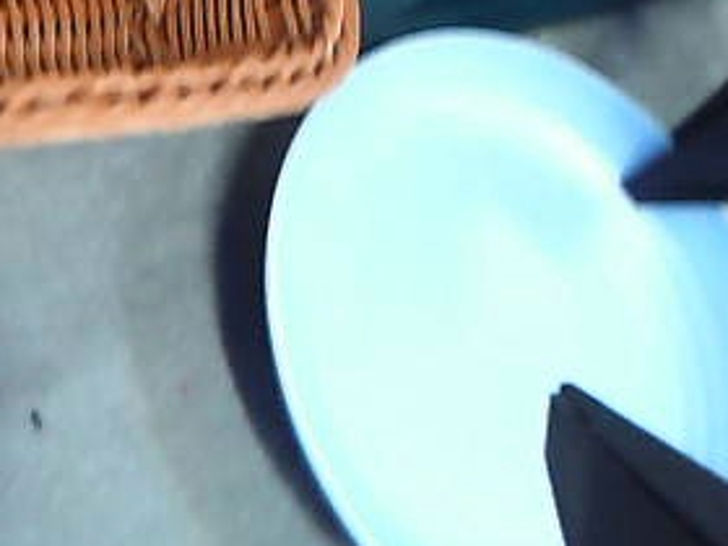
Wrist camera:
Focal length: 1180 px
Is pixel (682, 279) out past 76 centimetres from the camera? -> No
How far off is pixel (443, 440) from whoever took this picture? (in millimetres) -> Pixel (443, 440) sits about 367 millimetres away.
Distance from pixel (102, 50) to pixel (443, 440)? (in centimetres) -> Straight line: 15.5 centimetres.
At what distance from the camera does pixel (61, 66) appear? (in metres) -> 0.329 metres, roughly.
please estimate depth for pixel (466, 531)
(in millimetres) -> Close to 360 millimetres.
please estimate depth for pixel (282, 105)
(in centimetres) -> Its depth is about 29.8 centimetres.
